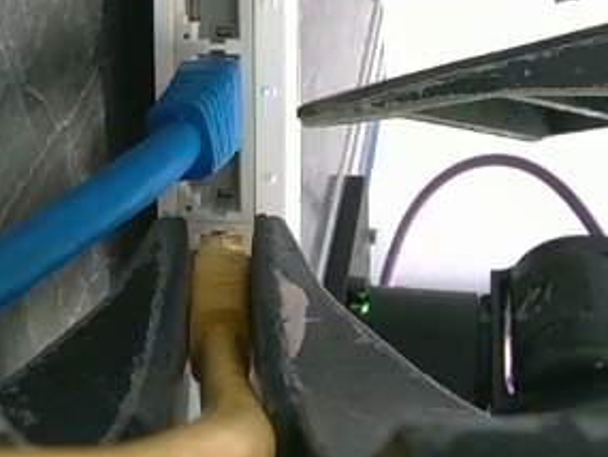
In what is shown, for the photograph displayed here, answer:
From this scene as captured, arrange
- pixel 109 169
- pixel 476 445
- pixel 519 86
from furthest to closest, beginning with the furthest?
pixel 519 86 → pixel 109 169 → pixel 476 445

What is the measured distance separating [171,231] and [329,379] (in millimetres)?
55

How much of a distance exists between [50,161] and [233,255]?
0.031 meters

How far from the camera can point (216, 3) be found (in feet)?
0.490

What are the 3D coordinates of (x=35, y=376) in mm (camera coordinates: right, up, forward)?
(-25, -13, 85)

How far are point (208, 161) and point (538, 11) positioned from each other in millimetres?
573

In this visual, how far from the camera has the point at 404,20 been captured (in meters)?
0.672

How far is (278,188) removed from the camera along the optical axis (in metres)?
0.155

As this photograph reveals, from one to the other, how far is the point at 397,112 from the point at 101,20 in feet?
0.220

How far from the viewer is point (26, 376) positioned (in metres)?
0.084

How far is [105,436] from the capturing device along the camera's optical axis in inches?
2.80

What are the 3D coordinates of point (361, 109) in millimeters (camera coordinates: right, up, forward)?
(11, 25, 190)

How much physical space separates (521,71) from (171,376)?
0.123 meters

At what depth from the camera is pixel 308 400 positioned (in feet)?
0.262

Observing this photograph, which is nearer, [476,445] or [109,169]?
[476,445]

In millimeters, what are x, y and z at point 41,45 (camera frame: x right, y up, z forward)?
(-38, 27, 130)

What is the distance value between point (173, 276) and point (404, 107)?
89 mm

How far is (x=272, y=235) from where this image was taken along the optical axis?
0.133 metres

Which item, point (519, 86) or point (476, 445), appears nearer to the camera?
point (476, 445)

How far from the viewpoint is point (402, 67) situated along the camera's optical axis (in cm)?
70.1

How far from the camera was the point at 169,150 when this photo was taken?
0.125 metres

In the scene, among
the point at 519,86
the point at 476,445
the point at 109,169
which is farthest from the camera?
the point at 519,86
